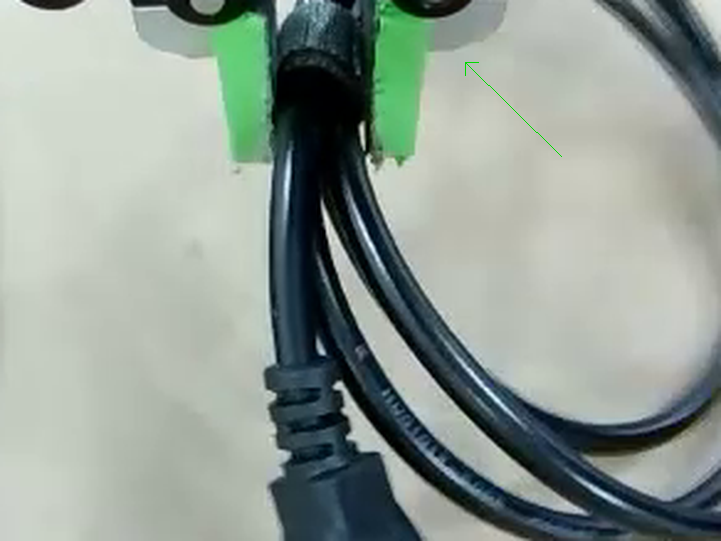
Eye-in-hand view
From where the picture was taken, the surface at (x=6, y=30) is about 9.3 inches away.
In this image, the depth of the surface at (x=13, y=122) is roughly 8.7 inches.
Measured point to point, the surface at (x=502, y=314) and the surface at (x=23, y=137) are 5.1 inches apart.
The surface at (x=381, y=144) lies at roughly 5.5 inches from the camera.
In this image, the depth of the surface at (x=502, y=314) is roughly 8.0 inches.
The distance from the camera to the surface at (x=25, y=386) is 7.5 inches.
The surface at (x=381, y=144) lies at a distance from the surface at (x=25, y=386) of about 4.1 inches.
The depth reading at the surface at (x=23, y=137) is 8.6 inches.
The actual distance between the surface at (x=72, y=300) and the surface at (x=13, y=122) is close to 2.2 inches.
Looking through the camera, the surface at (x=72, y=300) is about 7.9 inches away.
